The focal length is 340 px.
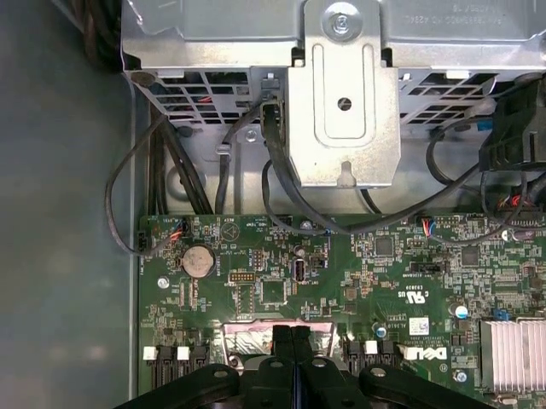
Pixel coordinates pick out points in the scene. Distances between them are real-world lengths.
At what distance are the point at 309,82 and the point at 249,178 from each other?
105 mm

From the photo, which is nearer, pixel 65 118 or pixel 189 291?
pixel 65 118

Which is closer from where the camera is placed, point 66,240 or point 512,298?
point 66,240

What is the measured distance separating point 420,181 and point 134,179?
196 millimetres

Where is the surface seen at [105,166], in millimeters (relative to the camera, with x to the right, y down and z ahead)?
(-89, -23, 182)

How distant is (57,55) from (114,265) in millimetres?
110

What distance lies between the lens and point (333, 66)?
14.6cm

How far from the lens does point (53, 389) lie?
5.26 inches

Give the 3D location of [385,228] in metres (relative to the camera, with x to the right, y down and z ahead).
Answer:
(0.076, 0.014, 0.225)

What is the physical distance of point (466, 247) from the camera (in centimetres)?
22.5

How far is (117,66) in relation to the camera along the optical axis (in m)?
0.18

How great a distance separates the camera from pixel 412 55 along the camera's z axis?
0.490ft

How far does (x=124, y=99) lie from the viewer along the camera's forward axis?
0.679ft

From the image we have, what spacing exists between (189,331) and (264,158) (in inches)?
5.00

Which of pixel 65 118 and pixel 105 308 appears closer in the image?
pixel 65 118

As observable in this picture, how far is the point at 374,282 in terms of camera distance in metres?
0.22

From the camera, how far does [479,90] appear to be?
177 millimetres

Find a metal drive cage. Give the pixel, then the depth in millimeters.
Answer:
(341, 118), 145 millimeters
